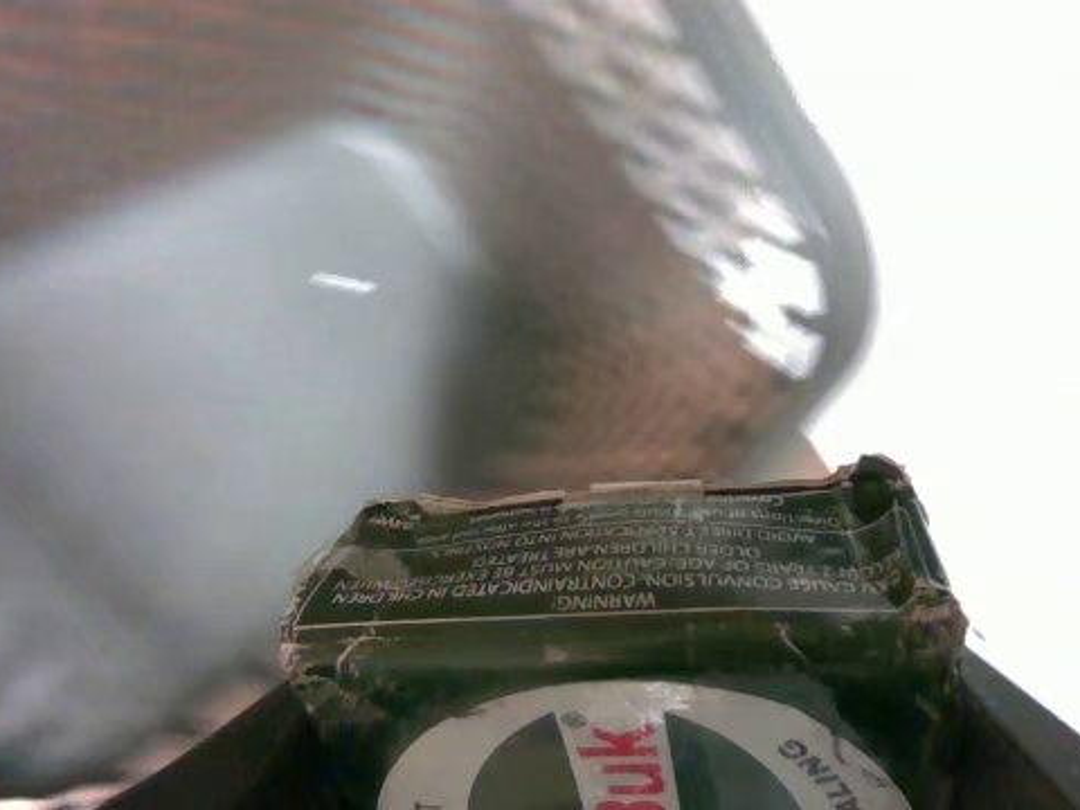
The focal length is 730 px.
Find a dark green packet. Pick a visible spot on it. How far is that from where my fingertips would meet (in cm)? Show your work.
Where the fingertips would meet: at (622, 664), depth ≈ 9.5 cm
Dark green packet: at (673, 644), depth ≈ 6.1 cm
Ahead = object depth - fingertip depth = 6.1 - 9.5 = -3.4 cm
Right of the fingertips ≈ 0.5 cm
Down from the fingertips ≈ -1.4 cm
Straight-line distance = √(ahead² + right² + down²) = √((-3.4)² + 0.5² + (-1.4)²) = 3.7 cm
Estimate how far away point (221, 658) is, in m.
0.369
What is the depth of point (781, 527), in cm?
7.2
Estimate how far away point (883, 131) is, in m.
0.460
